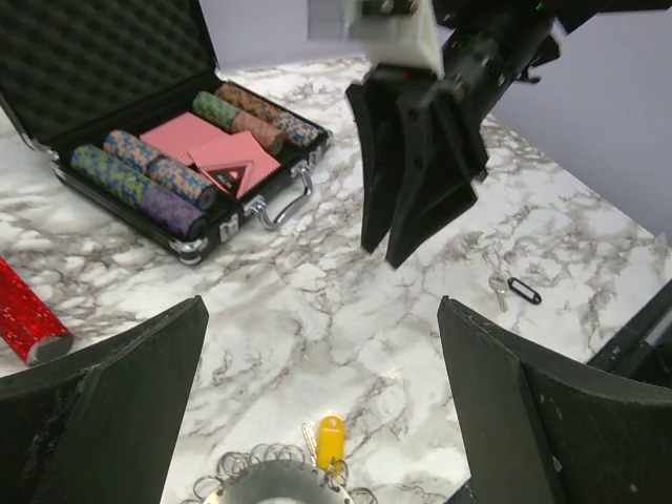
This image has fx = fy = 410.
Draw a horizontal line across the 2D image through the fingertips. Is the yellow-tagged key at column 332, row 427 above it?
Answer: no
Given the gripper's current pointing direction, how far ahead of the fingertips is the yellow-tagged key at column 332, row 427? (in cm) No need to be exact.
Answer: 3 cm
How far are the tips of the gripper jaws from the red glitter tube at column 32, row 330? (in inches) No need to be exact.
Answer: 12 in
